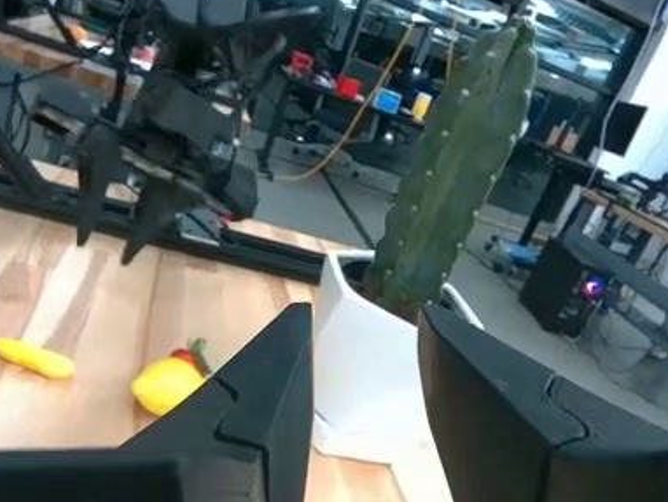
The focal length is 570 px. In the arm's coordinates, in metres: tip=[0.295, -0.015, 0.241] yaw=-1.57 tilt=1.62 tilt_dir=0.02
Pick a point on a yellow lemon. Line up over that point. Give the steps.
Yellow lemon: at (172, 378)
Spot straight below the gripper: below the picture
Offset right in the picture: about -0.055 m
Offset up in the picture: about 0.280 m
Picture right, in the arm's axes = (cos(yaw), sin(yaw)) = (cos(-1.57), sin(-1.57)) = (0.001, -1.000)
Picture up, in the arm's axes = (-sin(yaw), cos(yaw)) = (1.000, 0.001)
Move = offset right * picture right + offset up * picture up = -0.055 * (0.001, -1.000) + 0.280 * (1.000, 0.001) = (0.280, 0.055) m
Goal = tip + move = (0.295, -0.015) + (0.280, 0.055) = (0.575, 0.040) m
Length of the move = sqrt(0.280^2 + 0.055^2) = 0.285 m
Lined up before moving (within 0.02 m)? 0.285 >= 0.02, so no
